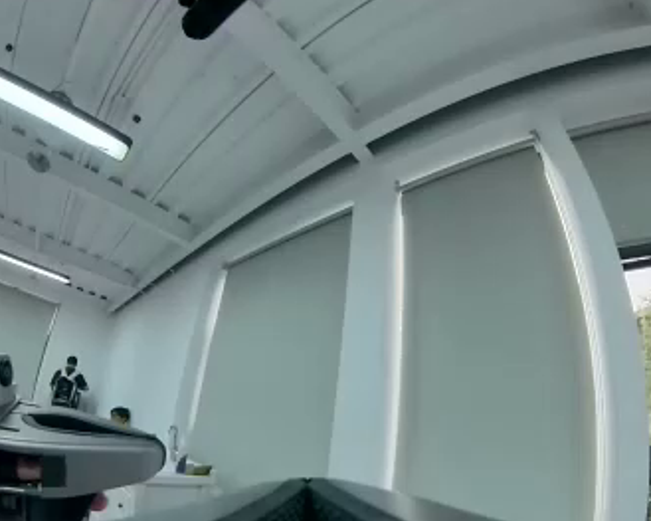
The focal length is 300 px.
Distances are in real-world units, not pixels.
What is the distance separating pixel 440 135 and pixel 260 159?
109.3 centimetres

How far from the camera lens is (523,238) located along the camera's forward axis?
107.8cm

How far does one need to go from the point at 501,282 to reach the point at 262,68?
1.499m

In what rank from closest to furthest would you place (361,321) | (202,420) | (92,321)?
(361,321) → (202,420) → (92,321)

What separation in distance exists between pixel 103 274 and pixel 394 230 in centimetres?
321.7

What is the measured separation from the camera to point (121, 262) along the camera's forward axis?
2.996m

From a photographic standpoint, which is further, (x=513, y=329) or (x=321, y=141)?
(x=321, y=141)

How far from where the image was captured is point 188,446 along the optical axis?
1.657 metres

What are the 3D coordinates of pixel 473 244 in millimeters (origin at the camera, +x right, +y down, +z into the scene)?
(619, -81, 1207)

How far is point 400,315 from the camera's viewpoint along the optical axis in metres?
1.256

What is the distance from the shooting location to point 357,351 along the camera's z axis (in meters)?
1.134

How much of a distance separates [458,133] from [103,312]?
4.697 meters

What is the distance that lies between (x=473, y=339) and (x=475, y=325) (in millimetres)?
54

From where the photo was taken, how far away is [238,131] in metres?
1.756

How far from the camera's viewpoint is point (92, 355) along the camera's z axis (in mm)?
3369

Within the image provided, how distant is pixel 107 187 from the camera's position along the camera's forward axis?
1972 millimetres

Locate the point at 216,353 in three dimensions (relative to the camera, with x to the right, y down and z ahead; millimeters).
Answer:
(-761, 630, 1932)

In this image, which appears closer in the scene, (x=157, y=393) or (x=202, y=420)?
(x=202, y=420)

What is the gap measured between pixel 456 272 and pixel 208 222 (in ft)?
6.387

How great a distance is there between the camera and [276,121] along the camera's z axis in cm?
170.0

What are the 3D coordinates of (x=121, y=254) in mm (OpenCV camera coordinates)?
(-2159, -137, 2852)

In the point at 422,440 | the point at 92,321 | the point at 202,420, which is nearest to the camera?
the point at 422,440

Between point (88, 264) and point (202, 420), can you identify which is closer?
point (202, 420)
